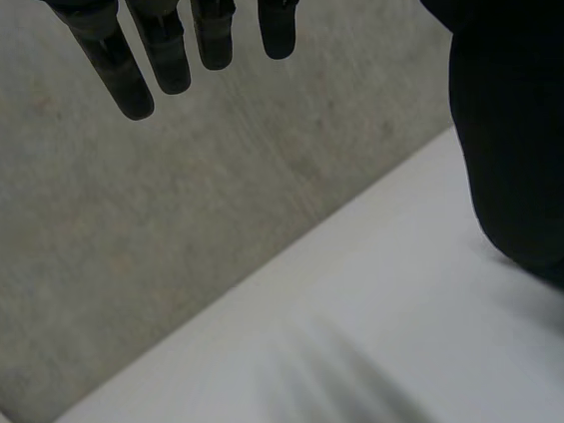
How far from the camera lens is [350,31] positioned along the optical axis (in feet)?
2.260

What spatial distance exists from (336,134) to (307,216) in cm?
15.8

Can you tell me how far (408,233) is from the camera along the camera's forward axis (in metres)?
0.478

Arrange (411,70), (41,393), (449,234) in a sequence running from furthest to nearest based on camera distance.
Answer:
(411,70)
(41,393)
(449,234)

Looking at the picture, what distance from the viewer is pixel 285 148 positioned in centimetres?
68.0

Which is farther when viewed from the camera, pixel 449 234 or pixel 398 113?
pixel 398 113

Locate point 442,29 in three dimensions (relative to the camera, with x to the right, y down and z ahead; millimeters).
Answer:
(312, -354, 744)

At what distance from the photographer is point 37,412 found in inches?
24.15

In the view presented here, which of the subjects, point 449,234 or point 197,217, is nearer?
point 449,234

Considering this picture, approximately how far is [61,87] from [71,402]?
19.21 inches

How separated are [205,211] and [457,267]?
41.5 centimetres

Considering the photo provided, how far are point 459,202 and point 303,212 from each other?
29.0 centimetres

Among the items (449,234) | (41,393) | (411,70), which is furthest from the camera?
(411,70)

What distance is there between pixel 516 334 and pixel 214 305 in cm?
48.7

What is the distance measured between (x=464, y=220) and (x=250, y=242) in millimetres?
363

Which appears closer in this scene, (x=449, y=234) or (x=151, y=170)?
(x=449, y=234)

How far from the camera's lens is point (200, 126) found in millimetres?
636

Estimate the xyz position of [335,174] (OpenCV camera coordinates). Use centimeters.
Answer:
(9.8, -6.8, 71.2)

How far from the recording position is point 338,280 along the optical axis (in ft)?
1.566

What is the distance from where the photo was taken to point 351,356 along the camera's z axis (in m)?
0.347

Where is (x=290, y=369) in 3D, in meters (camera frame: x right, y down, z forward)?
(0.009, 0.155, 0.385)

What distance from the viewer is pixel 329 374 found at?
344 millimetres

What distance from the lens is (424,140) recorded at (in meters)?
0.755
